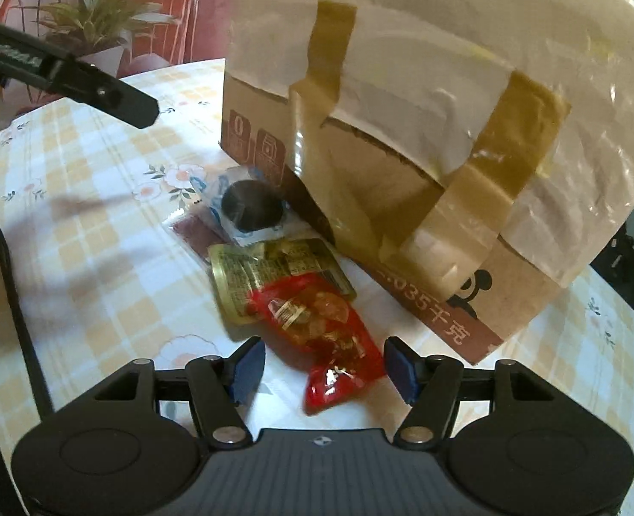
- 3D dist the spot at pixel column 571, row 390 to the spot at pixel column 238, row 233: 282 mm
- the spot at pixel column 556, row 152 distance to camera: 96 mm
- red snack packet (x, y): column 322, row 333
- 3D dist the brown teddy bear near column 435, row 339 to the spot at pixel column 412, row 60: not in view
